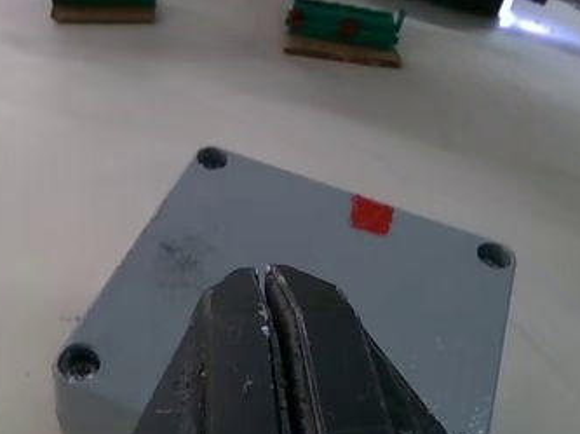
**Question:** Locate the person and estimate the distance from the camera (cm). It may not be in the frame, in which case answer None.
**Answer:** None

